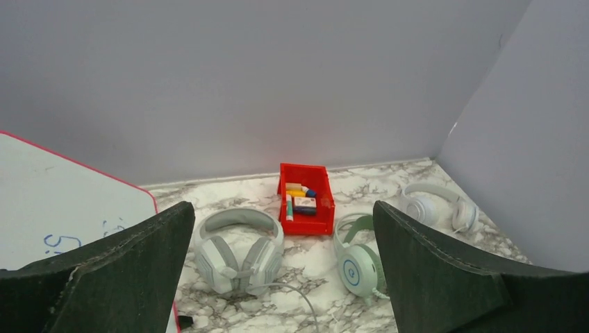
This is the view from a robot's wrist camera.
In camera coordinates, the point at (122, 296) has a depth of 8.7 centimetres.
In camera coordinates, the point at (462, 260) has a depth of 7.6 centimetres.
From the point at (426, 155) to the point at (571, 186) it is 40.9 centimetres.
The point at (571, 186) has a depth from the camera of 70.5 centimetres.
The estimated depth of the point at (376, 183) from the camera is 90.1 centimetres.
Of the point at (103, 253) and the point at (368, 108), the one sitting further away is the point at (368, 108).
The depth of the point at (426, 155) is 105.0 centimetres.
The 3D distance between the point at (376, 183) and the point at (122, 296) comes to 86.4 centimetres.
